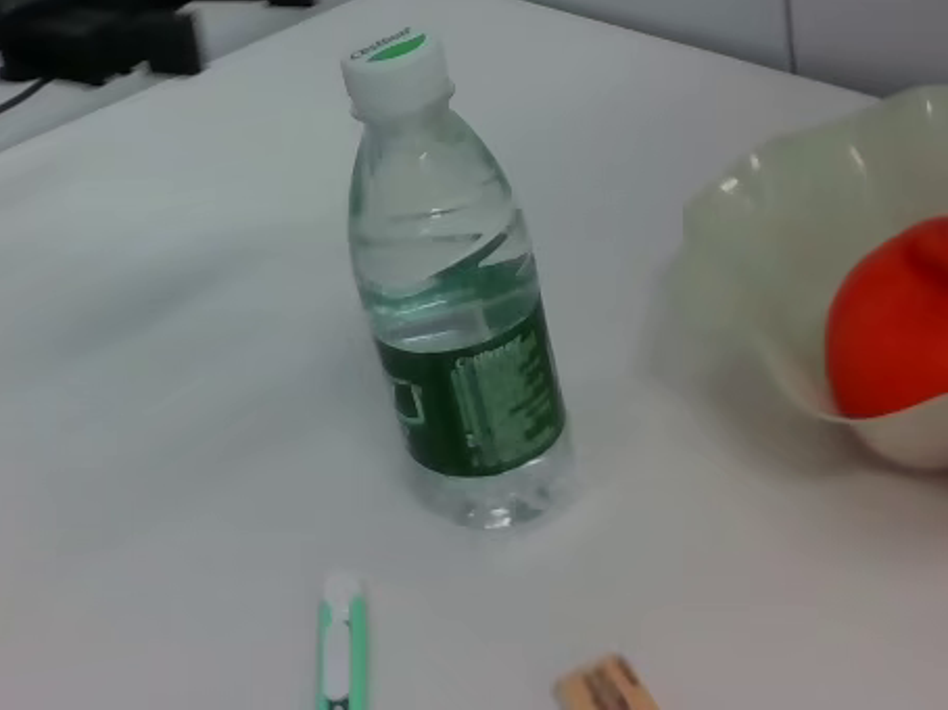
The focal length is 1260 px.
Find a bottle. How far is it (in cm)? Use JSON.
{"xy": [454, 314], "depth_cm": 40.1}
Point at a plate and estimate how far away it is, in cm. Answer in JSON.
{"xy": [784, 249], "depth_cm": 50.5}
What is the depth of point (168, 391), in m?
0.578
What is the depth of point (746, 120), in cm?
65.4
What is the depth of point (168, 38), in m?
0.415
